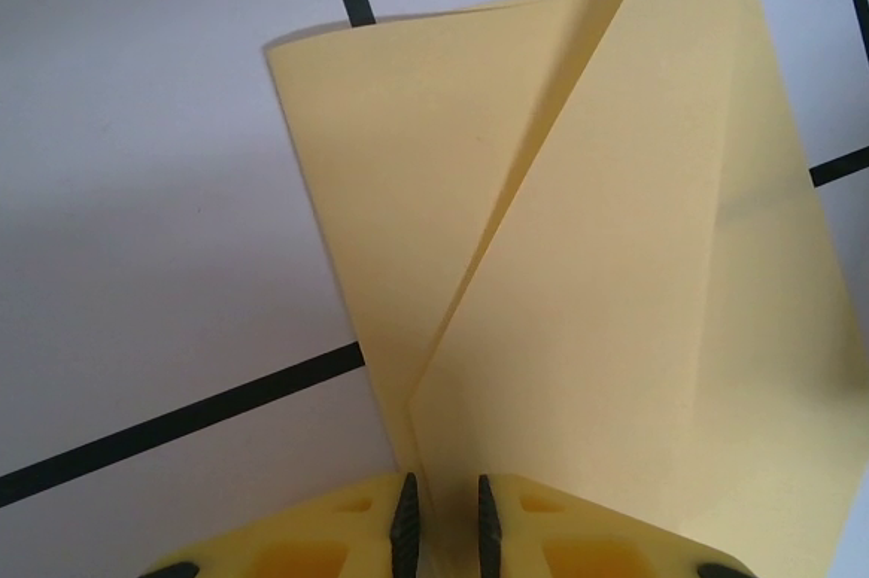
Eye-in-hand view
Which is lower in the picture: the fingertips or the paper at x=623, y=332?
The fingertips.
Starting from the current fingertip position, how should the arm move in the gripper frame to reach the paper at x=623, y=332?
31 mm right / 19 mm up / 20 mm forward.
